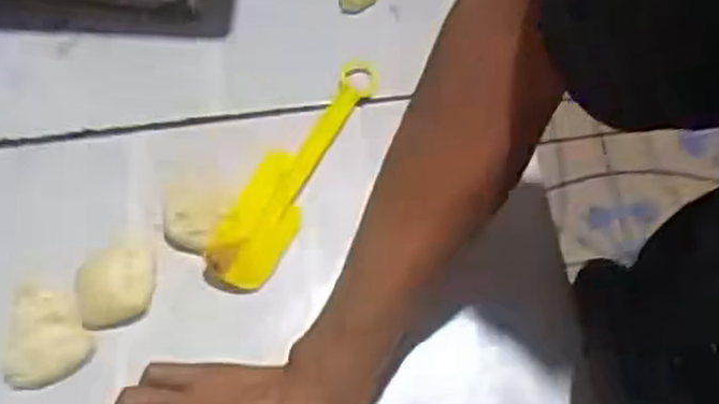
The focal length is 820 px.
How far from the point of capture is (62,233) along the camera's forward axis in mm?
653

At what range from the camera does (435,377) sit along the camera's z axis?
1.697ft

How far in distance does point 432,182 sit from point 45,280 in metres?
0.384

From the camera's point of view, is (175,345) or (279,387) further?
(175,345)

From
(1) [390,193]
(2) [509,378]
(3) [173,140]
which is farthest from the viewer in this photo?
(3) [173,140]

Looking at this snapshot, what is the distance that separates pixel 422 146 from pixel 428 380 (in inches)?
6.57

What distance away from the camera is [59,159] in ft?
2.112

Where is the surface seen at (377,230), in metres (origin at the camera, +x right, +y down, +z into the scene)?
(0.010, 0.015, 0.446)

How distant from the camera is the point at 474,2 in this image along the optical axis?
41.7 cm

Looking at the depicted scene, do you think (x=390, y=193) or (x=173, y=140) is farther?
(x=173, y=140)

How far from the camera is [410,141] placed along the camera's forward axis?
0.433m

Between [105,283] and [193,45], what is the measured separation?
0.191 metres

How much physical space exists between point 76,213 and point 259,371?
235mm

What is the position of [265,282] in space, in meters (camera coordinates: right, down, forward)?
(-0.062, 0.053, 0.544)

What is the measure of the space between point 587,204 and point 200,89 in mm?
307

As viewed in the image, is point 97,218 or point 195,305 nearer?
point 195,305

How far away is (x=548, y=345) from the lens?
0.515m

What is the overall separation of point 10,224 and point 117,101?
16.6 centimetres

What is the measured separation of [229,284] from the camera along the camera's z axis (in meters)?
0.538

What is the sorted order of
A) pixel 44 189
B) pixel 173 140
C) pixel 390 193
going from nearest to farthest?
pixel 390 193
pixel 173 140
pixel 44 189

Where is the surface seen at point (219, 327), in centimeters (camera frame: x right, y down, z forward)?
(-9.1, 8.2, 54.0)

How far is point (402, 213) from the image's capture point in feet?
1.438

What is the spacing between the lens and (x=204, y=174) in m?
0.606
